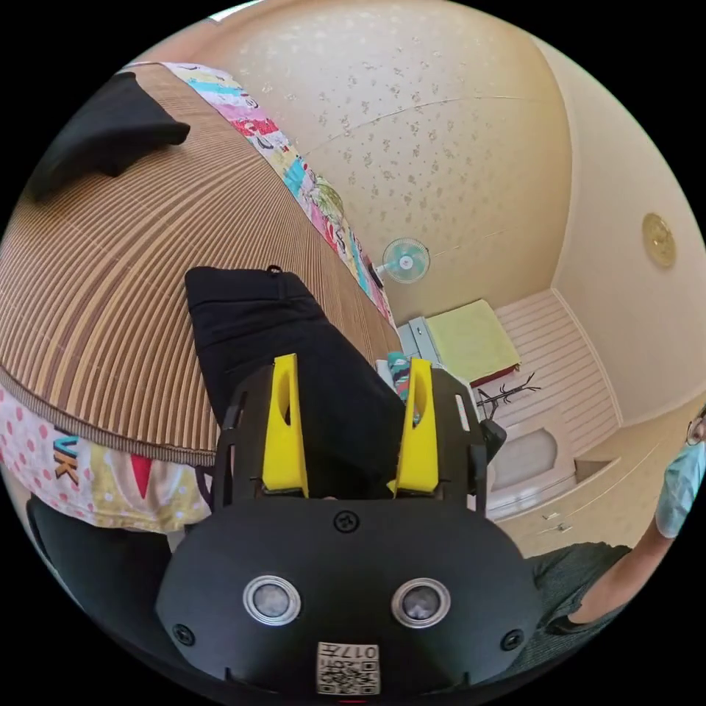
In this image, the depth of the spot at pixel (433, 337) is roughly 257.0cm.
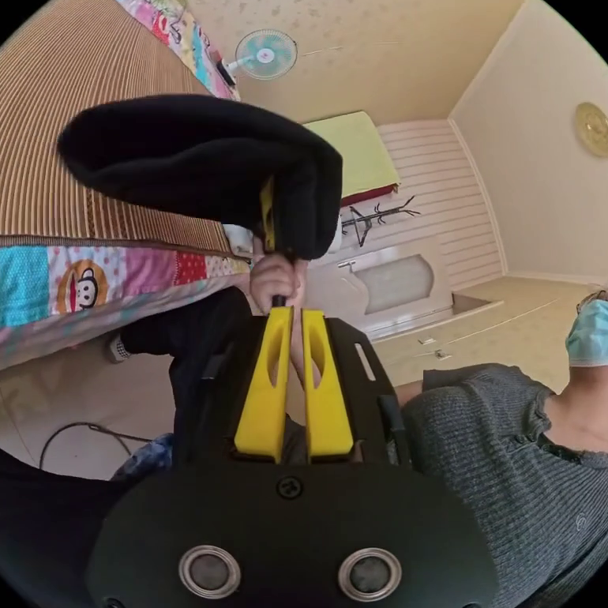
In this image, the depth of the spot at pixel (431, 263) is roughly 279.8cm.
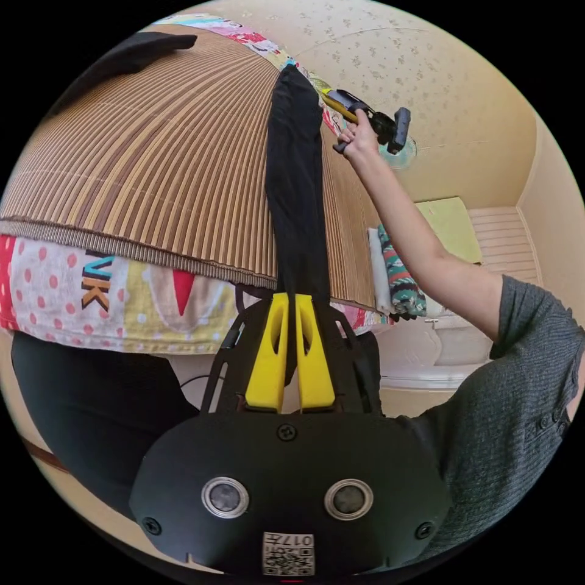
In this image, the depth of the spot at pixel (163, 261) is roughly 11.7cm.
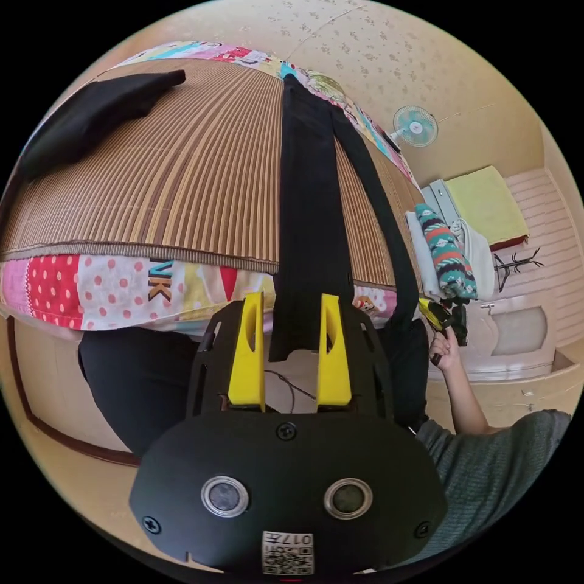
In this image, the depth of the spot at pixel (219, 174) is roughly 19.6cm.
